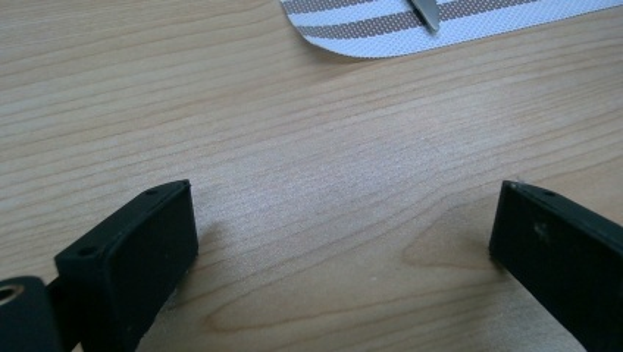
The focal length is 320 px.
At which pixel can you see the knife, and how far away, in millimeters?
(425, 13), 142 millimeters

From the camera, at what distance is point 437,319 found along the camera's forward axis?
9.1 cm

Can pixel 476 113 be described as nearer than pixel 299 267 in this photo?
No

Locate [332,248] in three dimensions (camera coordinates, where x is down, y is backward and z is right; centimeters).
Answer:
(2.3, -10.0, 0.6)

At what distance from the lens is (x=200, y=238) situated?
0.332 feet

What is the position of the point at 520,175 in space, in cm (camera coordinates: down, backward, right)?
(-0.1, -11.2, 7.4)

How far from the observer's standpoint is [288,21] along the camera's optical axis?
0.145 m

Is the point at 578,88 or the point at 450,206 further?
the point at 578,88

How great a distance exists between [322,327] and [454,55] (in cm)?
12.1

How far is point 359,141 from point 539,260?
0.066 m

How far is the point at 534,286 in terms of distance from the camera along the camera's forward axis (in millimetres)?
71

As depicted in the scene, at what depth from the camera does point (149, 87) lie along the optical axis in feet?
0.418

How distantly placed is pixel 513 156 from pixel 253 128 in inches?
3.77

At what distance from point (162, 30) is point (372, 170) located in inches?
4.45

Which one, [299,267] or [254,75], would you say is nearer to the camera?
[299,267]

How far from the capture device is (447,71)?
13.2 cm

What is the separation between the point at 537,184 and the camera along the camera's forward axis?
111 millimetres

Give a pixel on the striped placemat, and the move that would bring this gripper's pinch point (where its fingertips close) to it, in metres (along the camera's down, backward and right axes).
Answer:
(444,31), offset (-0.072, -0.028, 0.050)

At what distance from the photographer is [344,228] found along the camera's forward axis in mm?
103
